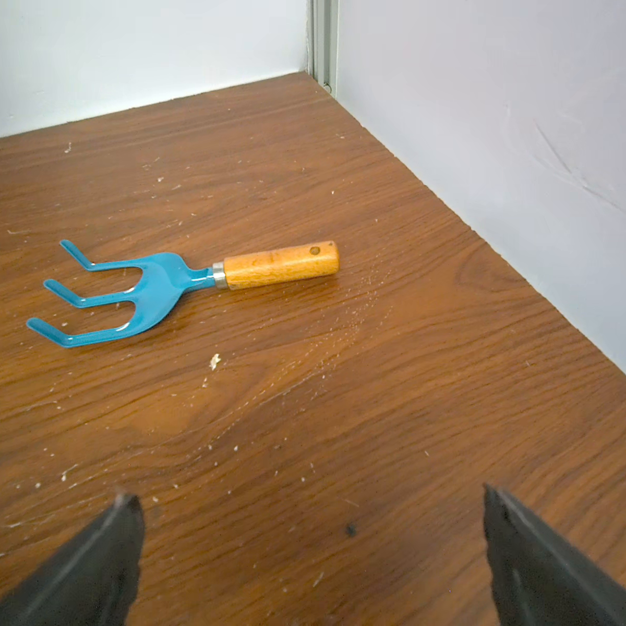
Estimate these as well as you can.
The forward offset of the blue garden fork from the gripper's fingertips along the tool axis is 17.8 centimeters.
The side-to-side move that centers the gripper on the blue garden fork is 9.6 centimeters to the left.
